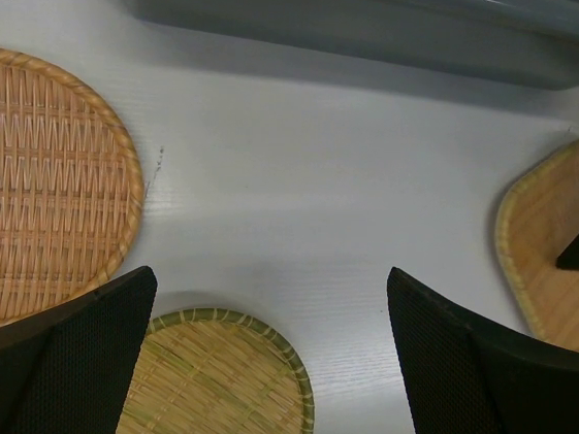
Tell the distance of the fingers tips to the larger orange round wicker tray at (50, 178). around 19.8 cm
Right or left: which way to slide the gripper toward the small green-rimmed round wicker tray at (219, 403)? left
